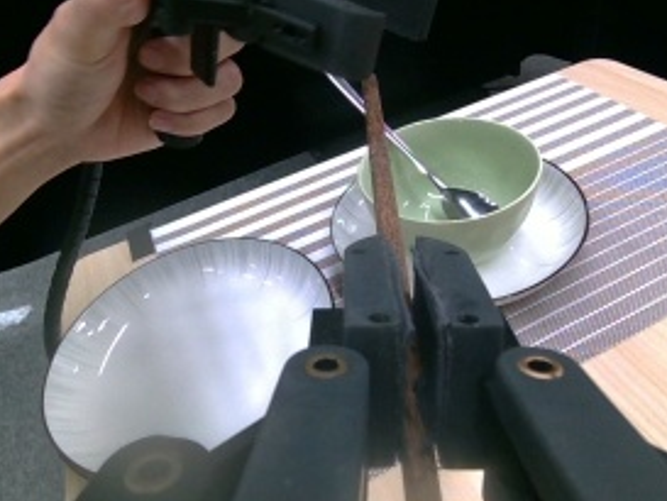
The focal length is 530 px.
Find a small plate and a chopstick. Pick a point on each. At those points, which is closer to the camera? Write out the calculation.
Small plate: pixel (177, 350), depth ~ 35.0 cm
Chopstick: pixel (414, 465), depth ~ 7.9 cm
Compare the depths: 7.9 < 35.0
Closer: chopstick
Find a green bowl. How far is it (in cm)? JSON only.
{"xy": [482, 157], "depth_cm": 39.8}
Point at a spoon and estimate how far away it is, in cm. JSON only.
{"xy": [462, 204], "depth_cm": 37.9}
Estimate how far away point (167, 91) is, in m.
0.247
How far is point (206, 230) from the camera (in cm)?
46.8
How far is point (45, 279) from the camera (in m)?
1.521
